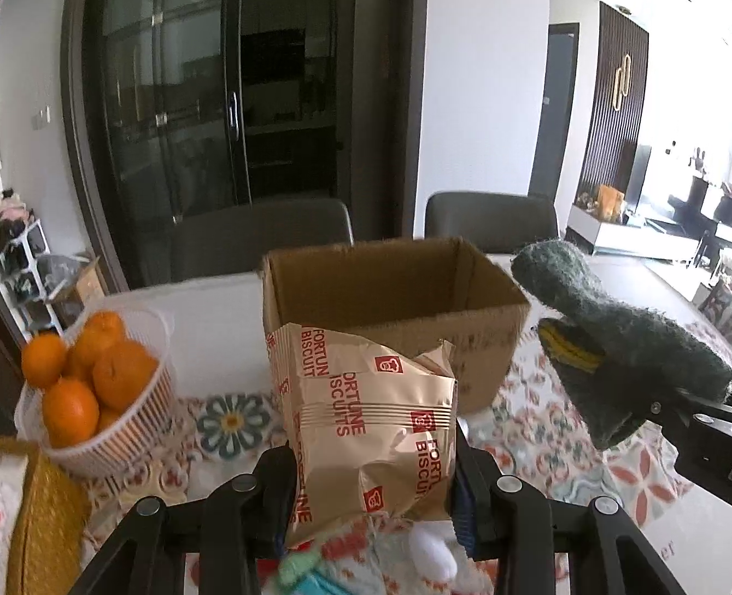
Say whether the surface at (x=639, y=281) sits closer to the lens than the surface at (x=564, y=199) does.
Yep
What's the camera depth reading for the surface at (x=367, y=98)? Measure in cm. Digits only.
136.2
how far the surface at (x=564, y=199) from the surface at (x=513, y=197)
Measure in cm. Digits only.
237.6
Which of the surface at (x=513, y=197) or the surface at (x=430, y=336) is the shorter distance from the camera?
surface at (x=430, y=336)
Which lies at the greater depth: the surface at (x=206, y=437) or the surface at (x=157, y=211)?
surface at (x=157, y=211)
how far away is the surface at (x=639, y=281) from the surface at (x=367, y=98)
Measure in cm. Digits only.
131.5
